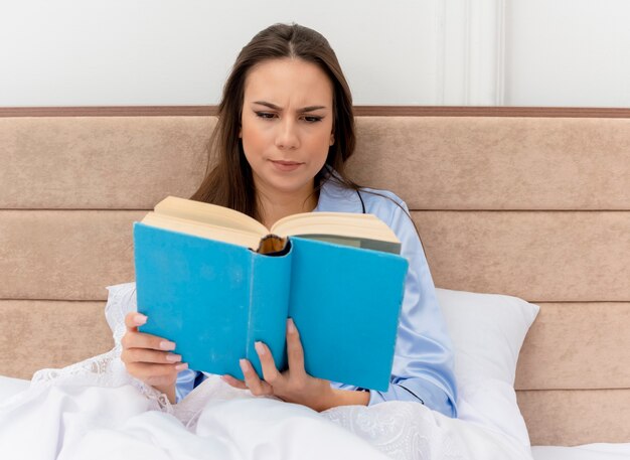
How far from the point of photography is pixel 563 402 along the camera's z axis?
160 centimetres

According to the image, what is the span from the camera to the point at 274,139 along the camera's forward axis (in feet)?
4.35

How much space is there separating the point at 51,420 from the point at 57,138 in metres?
0.79

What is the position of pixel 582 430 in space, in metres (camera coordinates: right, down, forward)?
(0.64, 0.48, 1.60)

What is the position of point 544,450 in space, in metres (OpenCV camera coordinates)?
(0.52, 0.50, 1.52)

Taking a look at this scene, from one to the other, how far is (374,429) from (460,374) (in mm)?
416

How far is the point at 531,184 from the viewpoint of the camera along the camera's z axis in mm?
1570

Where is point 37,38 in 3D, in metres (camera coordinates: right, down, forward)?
(-0.71, -0.49, 1.71)

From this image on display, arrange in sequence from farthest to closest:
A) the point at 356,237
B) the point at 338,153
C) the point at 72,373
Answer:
the point at 338,153, the point at 72,373, the point at 356,237

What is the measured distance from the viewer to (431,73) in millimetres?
1707

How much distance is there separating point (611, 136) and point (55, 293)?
1.38 m

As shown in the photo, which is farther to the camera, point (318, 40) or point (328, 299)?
point (318, 40)

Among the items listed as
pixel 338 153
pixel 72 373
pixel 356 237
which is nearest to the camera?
pixel 356 237

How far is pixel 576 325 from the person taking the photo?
5.23ft

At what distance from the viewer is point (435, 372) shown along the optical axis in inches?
51.0

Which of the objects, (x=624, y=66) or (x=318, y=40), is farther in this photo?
(x=624, y=66)

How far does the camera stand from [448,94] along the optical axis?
169 cm

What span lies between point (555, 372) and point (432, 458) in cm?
70

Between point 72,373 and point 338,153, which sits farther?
point 338,153

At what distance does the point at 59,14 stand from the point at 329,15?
69 cm

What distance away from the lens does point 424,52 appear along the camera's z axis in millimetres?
1699

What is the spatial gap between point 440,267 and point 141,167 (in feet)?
2.47

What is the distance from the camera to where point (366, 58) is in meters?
1.70
